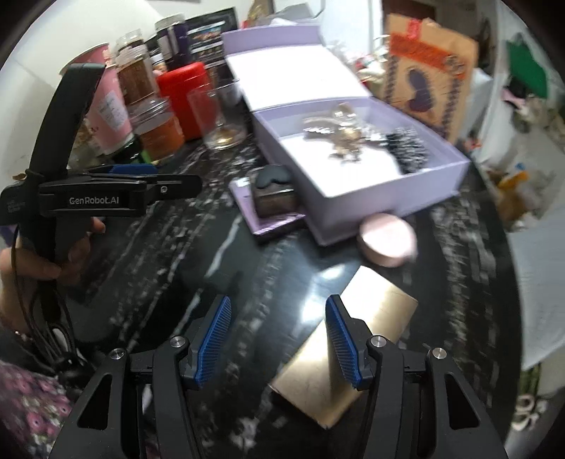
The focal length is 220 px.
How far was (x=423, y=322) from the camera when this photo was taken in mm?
145

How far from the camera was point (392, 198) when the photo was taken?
0.18m

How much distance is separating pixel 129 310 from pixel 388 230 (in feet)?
0.86

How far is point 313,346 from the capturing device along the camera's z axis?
0.373ft

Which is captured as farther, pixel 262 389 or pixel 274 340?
pixel 274 340

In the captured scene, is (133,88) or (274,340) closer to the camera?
(274,340)

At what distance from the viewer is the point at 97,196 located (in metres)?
0.09

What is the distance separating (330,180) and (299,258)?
0.11 metres

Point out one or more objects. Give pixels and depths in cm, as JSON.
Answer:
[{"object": "gold rectangular box", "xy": [378, 304], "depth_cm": 12.4}, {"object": "pink round compact", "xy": [387, 240], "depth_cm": 17.2}]

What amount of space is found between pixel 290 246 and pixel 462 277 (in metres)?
0.18

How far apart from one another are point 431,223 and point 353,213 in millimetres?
112

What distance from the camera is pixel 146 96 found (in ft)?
0.84

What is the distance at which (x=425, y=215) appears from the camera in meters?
0.21

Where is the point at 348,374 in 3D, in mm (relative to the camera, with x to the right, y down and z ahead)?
(28, 53, 72)

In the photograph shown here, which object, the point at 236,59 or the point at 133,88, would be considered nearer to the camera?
the point at 133,88

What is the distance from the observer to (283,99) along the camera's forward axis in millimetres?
291

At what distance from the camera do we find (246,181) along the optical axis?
24.6 centimetres

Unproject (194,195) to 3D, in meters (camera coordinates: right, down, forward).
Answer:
(-0.065, -0.035, 0.156)
